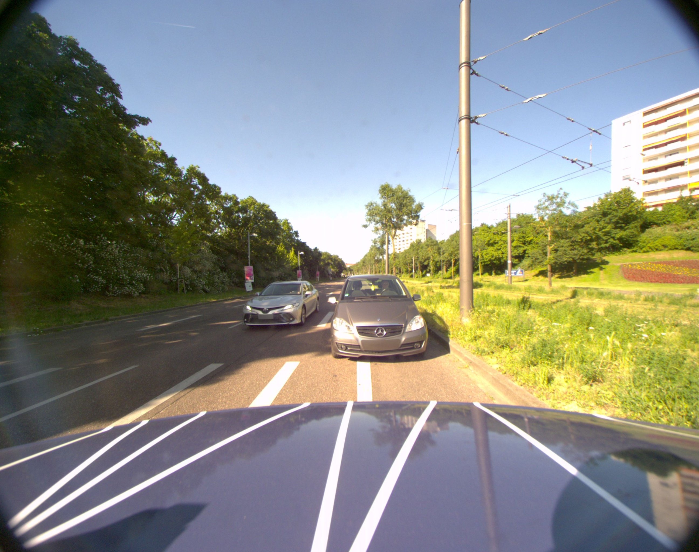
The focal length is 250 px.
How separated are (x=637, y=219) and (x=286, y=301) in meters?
55.3

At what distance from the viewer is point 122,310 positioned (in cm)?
1299

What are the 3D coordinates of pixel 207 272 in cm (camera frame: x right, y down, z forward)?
(-1411, -66, 2423)

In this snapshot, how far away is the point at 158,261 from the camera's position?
19.5m

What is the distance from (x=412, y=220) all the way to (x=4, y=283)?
2115cm

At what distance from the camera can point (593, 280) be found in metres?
31.3

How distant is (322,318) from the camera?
10013 mm

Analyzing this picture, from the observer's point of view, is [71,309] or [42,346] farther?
[71,309]

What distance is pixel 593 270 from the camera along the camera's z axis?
34.4 meters

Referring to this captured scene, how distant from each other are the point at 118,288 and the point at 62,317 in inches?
160

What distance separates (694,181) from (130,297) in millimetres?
98287

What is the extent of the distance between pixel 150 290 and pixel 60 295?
4913 millimetres

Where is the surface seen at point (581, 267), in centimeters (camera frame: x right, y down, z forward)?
(3423, -167, 3647)

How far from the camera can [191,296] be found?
63.1 feet

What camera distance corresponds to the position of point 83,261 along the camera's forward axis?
44.2 ft

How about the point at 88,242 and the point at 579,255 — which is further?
the point at 579,255

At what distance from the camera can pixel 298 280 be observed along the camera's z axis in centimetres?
5487

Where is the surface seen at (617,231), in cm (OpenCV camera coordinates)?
(3800, -667, 3503)

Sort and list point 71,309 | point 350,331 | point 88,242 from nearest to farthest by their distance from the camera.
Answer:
1. point 350,331
2. point 71,309
3. point 88,242

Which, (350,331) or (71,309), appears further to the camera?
(71,309)

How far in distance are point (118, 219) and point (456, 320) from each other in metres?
14.6

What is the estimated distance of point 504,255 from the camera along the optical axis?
151 ft

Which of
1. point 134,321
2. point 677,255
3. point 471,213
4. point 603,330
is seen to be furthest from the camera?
point 677,255
